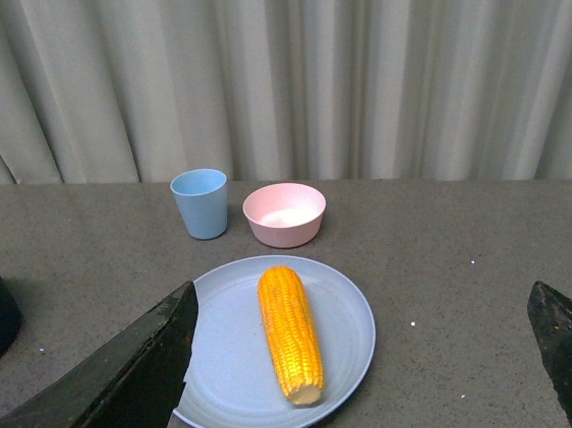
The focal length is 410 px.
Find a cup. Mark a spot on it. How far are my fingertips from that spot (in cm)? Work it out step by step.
Where the fingertips would meet: at (352, 292), depth ≈ 10.0 cm
Cup: at (201, 203), depth ≈ 55.0 cm
Forward = object depth - fingertip depth = 55.0 - 10.0 = 45.0 cm
Right of the fingertips ≈ -17.1 cm
Down from the fingertips ≈ -1.9 cm
Straight-line distance = sqrt(forward^2 + right^2 + down^2) = sqrt(45.0^2 + (-17.1)^2 + (-1.9)^2) = 48.2 cm
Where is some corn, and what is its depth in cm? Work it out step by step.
Pixel: (291, 333)
Opposite edges: (267, 341), (316, 330)
Apparent span = sqrt((316 - 267)^2 + (341 - 330)^2) = 50 px
True span ≈ 4.7 cm
Depth = focal length * true span / apparent span = 410 * 4.7 / 50 = 38.5 cm
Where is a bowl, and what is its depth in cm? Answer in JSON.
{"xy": [285, 212], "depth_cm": 63.6}
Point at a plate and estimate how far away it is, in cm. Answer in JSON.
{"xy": [341, 350], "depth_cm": 40.4}
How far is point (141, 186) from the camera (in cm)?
73.0
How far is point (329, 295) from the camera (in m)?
0.468
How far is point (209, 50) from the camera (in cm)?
64.2
